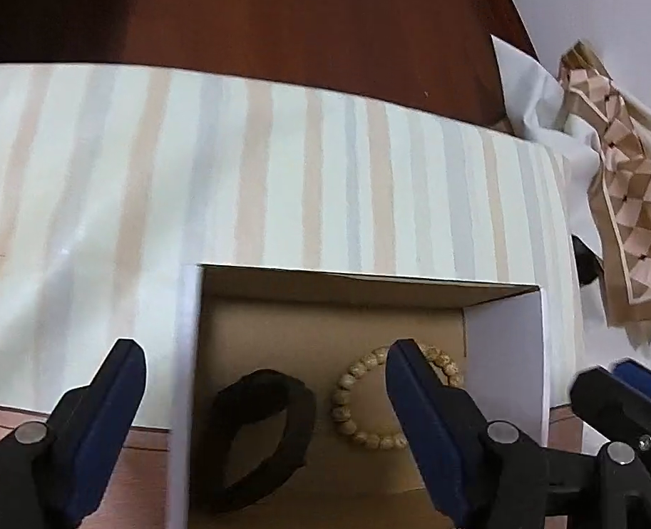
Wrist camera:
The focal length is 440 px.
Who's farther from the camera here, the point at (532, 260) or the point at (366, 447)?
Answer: point at (532, 260)
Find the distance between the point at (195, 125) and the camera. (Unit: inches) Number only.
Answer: 9.5
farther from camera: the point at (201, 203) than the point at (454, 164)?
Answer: nope
